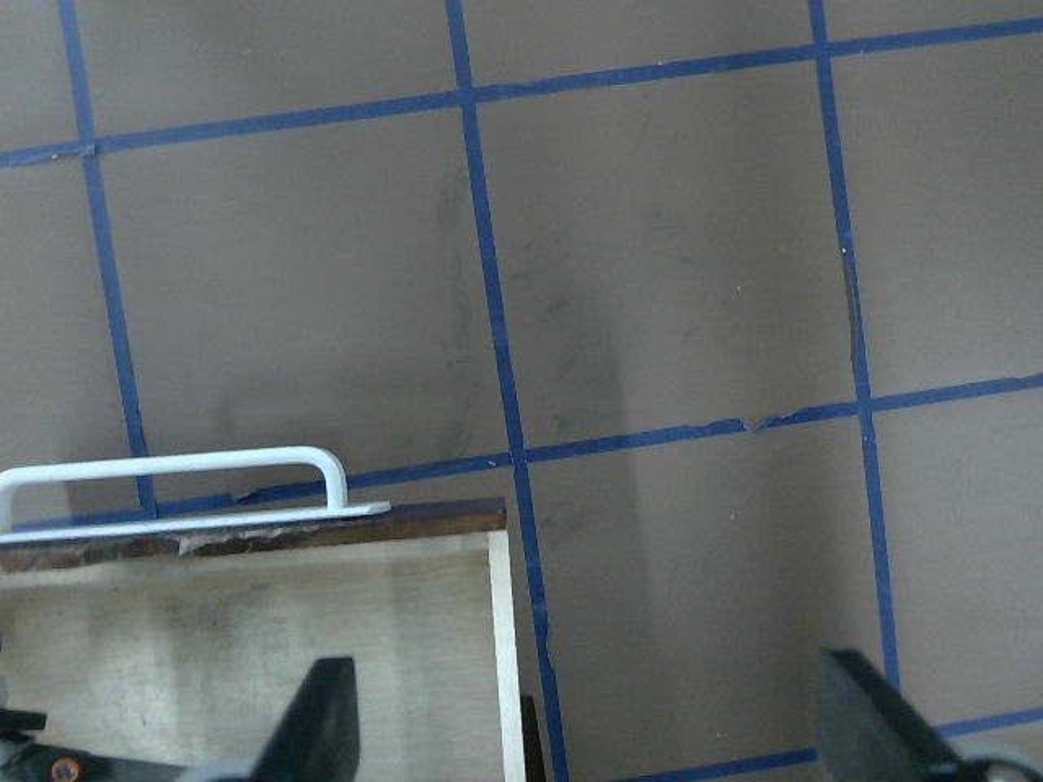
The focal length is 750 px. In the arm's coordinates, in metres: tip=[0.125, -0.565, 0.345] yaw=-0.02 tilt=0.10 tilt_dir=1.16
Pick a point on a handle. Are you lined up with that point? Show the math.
Handle: at (295, 455)
Spot straight below the gripper: (525, 479)
Offset right in the picture ≈ -0.112 m
Offset up in the picture ≈ 0.031 m
Picture right, in the arm's axes = (cos(yaw), sin(yaw)) = (cos(-0.02), sin(-0.02)) = (1.000, -0.020)
Picture up, in the arm's axes = (-sin(yaw), cos(yaw)) = (0.020, 1.000)
Move = offset right × picture right + offset up × picture up = -0.112 × (1.000, -0.020) + 0.031 × (0.020, 1.000) = (-0.111, 0.033) m
Goal = tip + move = (0.125, -0.565) + (-0.111, 0.033) = (0.014, -0.532) m
Distance to move = √((-0.111)² + 0.033²) = 0.116 m
Lined up (within 0.02 m)? 0.116 ≥ 0.02, so no
